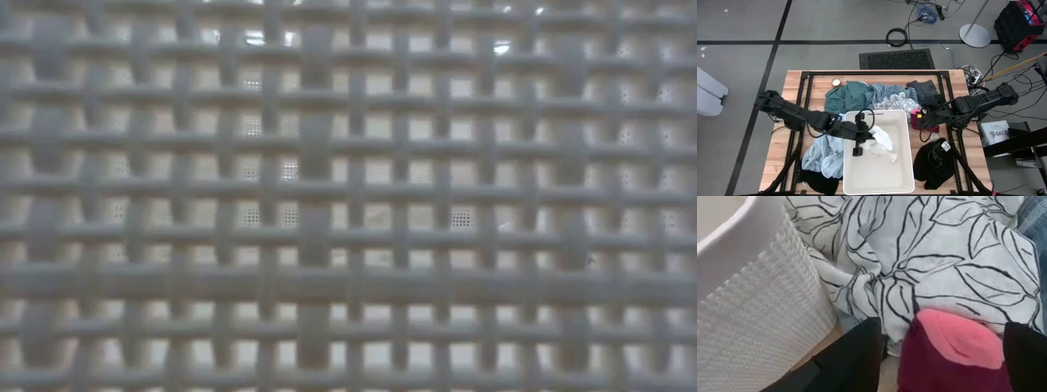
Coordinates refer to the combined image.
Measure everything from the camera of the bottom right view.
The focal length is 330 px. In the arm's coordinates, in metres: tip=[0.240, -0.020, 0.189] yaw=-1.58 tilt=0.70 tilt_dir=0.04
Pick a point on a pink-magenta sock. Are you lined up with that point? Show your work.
Pink-magenta sock: at (953, 361)
Going straight down, the gripper lands at: (938, 359)
Error right in the picture ≈ 0.009 m
Error up in the picture ≈ -0.001 m
Picture right, in the arm's axes = (cos(yaw), sin(yaw)) = (cos(-1.58), sin(-1.58)) = (-0.009, -1.000)
Picture up, in the arm's axes = (-sin(yaw), cos(yaw)) = (1.000, -0.009)
Move = error right × picture right + error up × picture up = 0.009 × (-0.009, -1.000) + (-0.001) × (1.000, -0.009) = (-0.001, -0.009) m
Target = tip + move = (0.240, -0.020) + (-0.001, -0.009) = (0.239, -0.029) m
Distance to move = √((-0.001)² + (-0.009)²) = 0.009 m
Lined up (within 0.02 m)? 0.009 < 0.02, so yes
